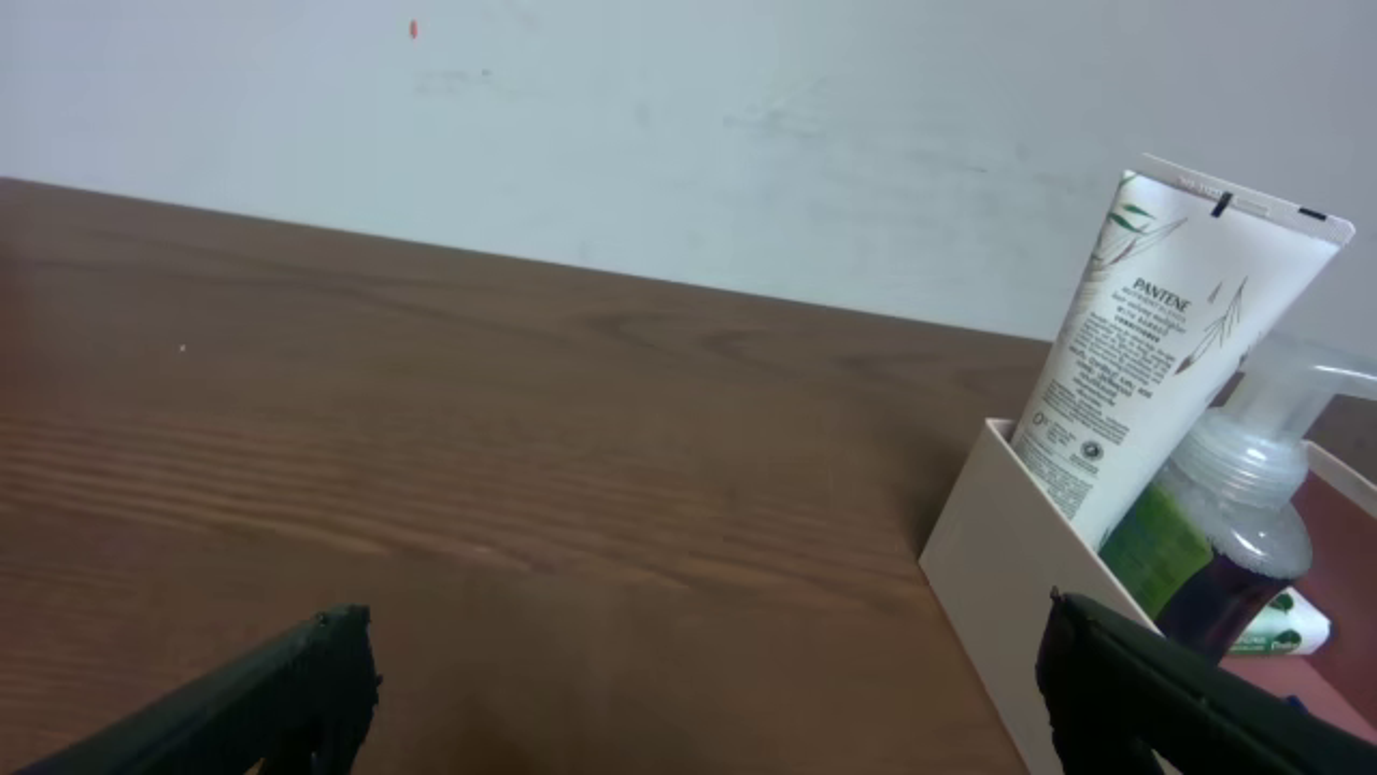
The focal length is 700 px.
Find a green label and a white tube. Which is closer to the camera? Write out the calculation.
Green label: at (1154, 552), depth ≈ 27.7 cm
White tube: at (1212, 250), depth ≈ 23.7 cm
Depths: 23.7 < 27.7
Closer to the camera: white tube
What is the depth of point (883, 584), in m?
0.34
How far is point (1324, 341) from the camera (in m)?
0.65
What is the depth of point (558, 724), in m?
0.25
